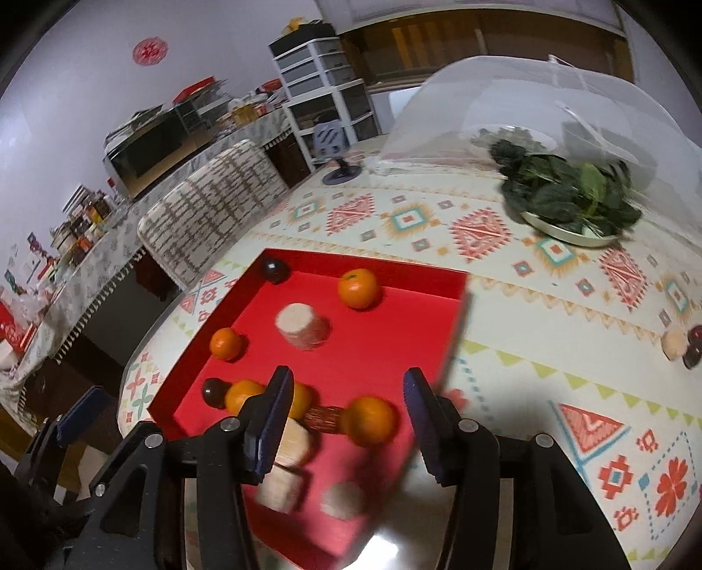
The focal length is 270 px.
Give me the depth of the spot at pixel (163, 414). 215 mm.
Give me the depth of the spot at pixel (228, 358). 244 mm.
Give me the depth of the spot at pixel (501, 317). 197 mm.
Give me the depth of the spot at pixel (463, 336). 198 mm.
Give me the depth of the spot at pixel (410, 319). 222 mm.
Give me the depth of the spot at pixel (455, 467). 62 mm.
